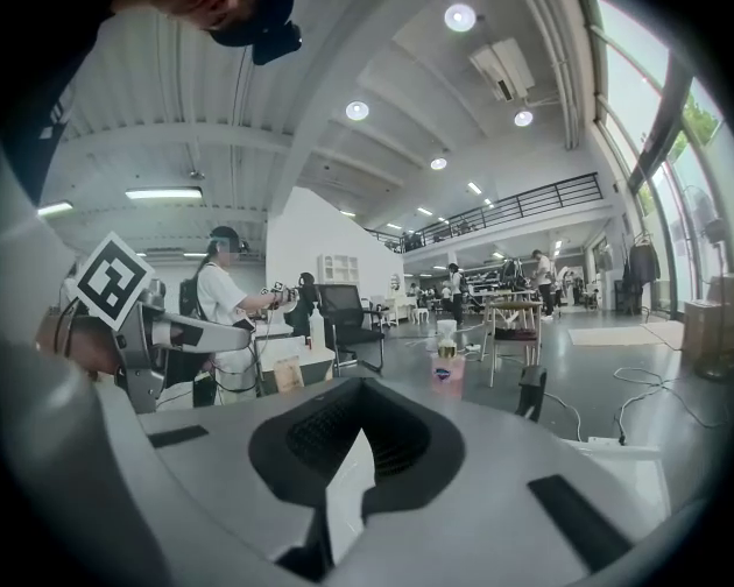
(1) If you stretched a string from the spot at <390, 158> straight to the spot at <272, 241>, how long would it be?
A: 6 ft B: 17 ft C: 10 ft
Solution: B
(2) What's the distance from my viewpoint to the spot at <272, 241>?
A: 9 ft B: 5 ft C: 18 ft D: 37 ft
Solution: A
(3) Of the spot at <272, 190> and the spot at <400, 241>, which has the smaller depth?
A: the spot at <272, 190> B: the spot at <400, 241>
Solution: A
